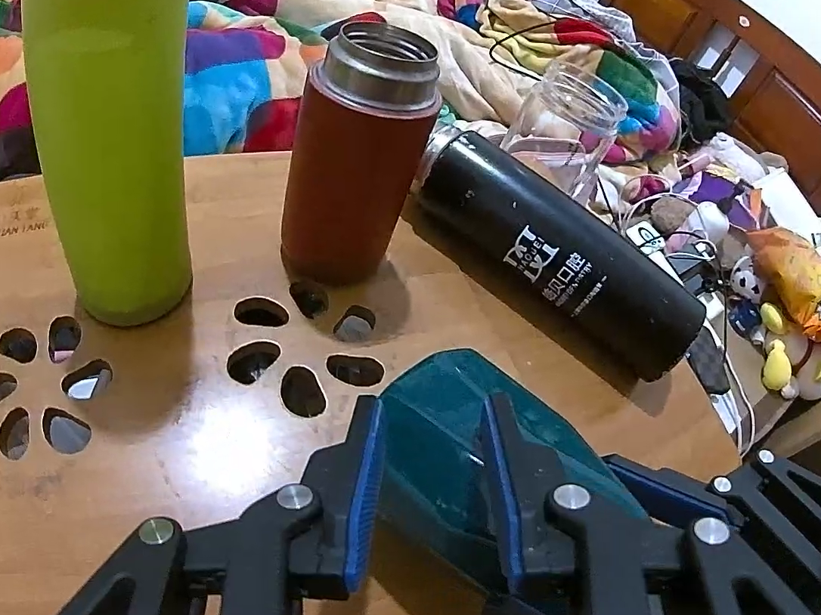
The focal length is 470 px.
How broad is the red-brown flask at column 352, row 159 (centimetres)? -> roughly 5.7 centimeters
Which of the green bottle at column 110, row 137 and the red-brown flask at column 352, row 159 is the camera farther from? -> the red-brown flask
